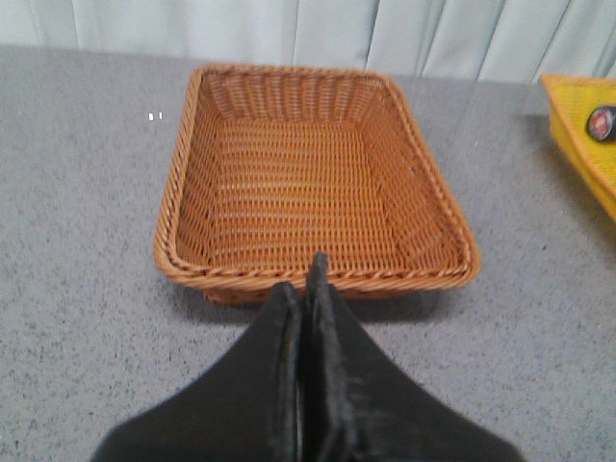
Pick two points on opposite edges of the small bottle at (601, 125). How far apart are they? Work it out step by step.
True size ≈ 4.6 cm
Endpoints: (601, 106), (601, 141)
Apparent size = 141 − 106 = 35 px
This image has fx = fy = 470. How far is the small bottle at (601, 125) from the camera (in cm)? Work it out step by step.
Distance from the camera = focal length × true size / apparent size = 470 × 4.6 / 35 = 61.8 cm
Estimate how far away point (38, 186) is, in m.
0.465
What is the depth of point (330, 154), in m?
0.536
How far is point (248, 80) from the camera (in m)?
0.558
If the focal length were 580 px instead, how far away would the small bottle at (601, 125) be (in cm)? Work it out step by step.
Distance from the camera = focal length × true size / apparent size = 580 × 4.6 / 35 = 76.2 cm
